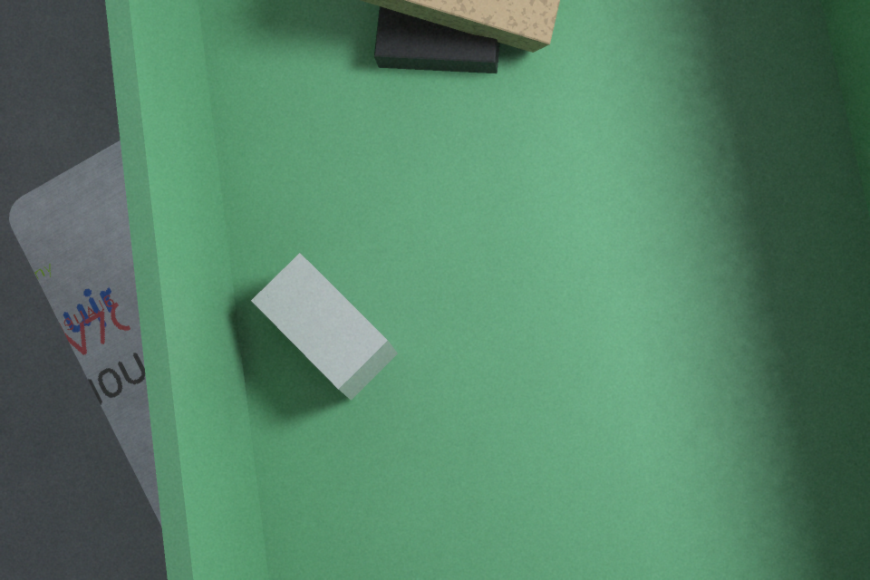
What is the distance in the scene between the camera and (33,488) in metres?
0.904

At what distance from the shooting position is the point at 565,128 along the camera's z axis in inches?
35.93

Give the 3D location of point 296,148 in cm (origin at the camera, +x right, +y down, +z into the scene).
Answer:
(-8.4, -8.6, 92.9)

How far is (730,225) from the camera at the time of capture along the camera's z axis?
2.916 ft

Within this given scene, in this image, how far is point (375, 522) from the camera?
87.5cm

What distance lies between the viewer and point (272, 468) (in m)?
0.888

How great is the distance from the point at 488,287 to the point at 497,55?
0.468 feet

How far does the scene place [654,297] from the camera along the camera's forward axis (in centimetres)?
88.5

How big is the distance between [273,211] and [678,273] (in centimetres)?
24.5

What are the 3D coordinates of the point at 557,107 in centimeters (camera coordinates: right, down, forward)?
(7.4, -11.0, 91.6)

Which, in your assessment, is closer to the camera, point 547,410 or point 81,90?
point 547,410

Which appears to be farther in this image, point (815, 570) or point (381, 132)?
point (381, 132)

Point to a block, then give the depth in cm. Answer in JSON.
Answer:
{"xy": [324, 326], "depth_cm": 85.8}

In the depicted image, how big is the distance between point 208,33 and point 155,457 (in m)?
0.330

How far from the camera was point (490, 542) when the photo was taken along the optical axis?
0.865m

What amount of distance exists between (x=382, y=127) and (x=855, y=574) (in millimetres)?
377

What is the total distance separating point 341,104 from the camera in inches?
36.67
